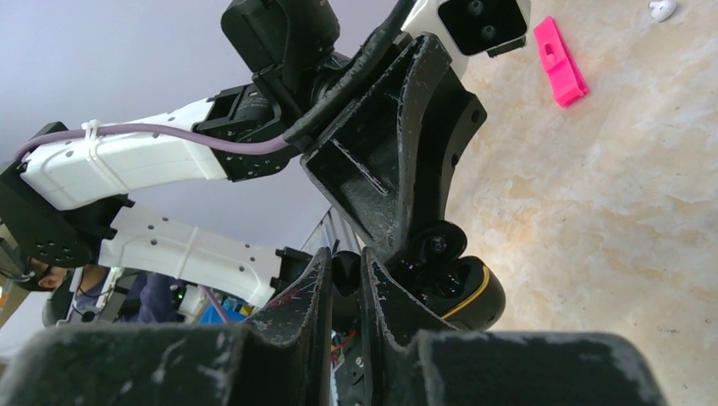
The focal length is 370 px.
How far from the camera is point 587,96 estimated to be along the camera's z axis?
376 millimetres

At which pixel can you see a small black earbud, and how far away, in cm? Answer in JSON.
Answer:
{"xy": [345, 272], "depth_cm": 14.5}

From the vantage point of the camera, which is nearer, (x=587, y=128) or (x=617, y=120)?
(x=617, y=120)

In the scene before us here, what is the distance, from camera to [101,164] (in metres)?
0.315

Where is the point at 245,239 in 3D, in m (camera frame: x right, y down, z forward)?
(-0.250, 0.076, 0.808)

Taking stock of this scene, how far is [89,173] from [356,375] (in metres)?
0.378

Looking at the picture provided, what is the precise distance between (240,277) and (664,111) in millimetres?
455

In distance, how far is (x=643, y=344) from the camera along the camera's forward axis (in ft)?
0.822

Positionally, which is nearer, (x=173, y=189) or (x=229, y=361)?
(x=229, y=361)

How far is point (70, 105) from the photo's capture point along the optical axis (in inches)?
23.79

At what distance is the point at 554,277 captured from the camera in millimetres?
324

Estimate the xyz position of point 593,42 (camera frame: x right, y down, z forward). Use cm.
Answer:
(25.9, -18.0, 39.9)

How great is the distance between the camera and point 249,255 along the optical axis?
0.460 meters

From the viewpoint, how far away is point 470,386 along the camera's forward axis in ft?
0.102

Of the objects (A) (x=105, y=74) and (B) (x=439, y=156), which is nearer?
(B) (x=439, y=156)

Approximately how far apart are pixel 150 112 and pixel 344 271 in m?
0.638

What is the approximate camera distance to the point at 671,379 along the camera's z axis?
0.759 ft
